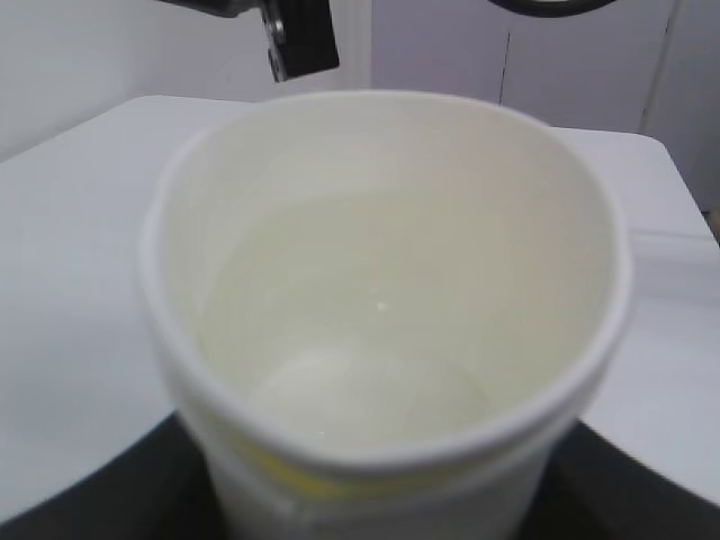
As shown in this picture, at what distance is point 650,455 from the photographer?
0.741 ft

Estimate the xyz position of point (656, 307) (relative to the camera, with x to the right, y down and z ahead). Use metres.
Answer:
(0.163, 0.031, 0.307)

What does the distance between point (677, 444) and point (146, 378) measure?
0.772ft

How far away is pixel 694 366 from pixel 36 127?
57.3cm

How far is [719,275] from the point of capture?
13.08 inches

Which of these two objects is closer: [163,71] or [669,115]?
[163,71]

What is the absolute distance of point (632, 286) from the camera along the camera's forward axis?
1.022 ft

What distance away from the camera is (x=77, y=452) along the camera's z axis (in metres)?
0.229

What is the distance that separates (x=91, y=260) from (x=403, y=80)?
3.606ft

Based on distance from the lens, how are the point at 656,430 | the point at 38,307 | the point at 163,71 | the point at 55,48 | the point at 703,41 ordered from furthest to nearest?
the point at 703,41, the point at 163,71, the point at 55,48, the point at 38,307, the point at 656,430

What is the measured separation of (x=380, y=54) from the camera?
1.314 m

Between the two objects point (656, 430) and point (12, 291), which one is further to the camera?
point (12, 291)

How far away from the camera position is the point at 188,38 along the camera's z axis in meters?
0.711

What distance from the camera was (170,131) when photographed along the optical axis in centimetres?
55.1

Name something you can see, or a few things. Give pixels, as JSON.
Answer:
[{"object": "cup", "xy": [383, 326]}]

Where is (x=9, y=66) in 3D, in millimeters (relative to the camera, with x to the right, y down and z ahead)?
(-315, -166, 501)

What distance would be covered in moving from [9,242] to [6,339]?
0.357 ft

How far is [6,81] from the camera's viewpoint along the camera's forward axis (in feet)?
1.645
